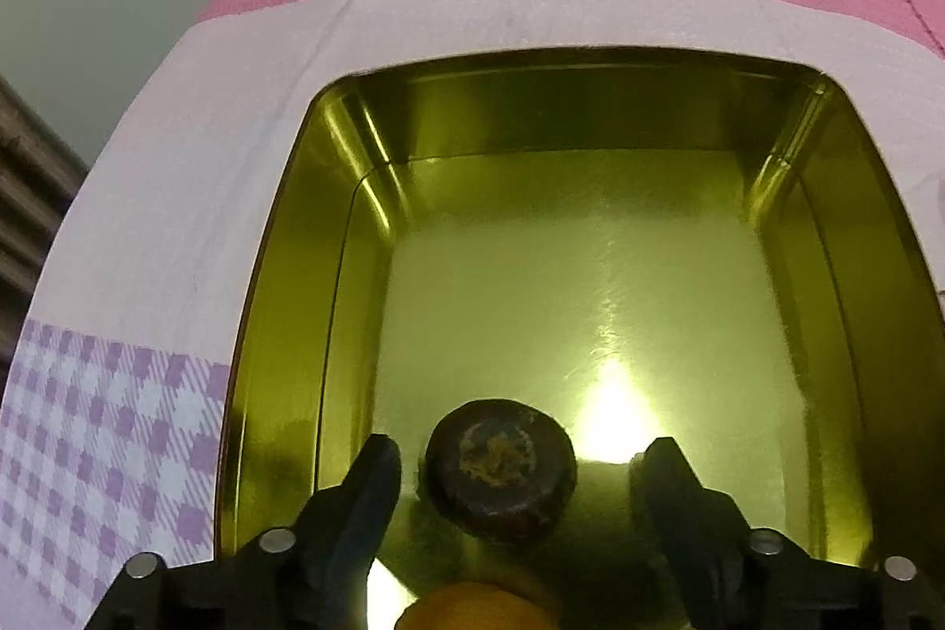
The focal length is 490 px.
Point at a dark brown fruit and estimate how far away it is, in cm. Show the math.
Position in the image: (501, 472)
Edge pixels: (431, 435), (566, 503)
Size in the image = √((566 - 431)² + (503 - 435)²) = 151 px
Real size ≈ 3.7 cm
Distance = focal length × real size / size in the image = 490 × 3.7 / 151 = 12.0 cm
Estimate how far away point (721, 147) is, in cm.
16.6
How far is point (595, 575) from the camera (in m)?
0.120
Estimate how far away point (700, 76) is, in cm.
13.6
